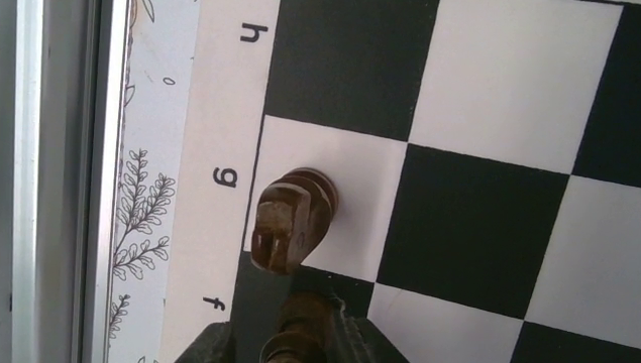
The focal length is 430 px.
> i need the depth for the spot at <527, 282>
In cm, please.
about 10.9 cm
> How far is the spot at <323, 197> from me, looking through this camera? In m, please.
about 0.094 m
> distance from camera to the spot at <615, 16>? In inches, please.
about 3.9 in
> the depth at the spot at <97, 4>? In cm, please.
about 12.3 cm
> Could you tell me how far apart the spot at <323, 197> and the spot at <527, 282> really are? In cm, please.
about 5.6 cm
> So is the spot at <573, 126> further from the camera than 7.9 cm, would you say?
yep
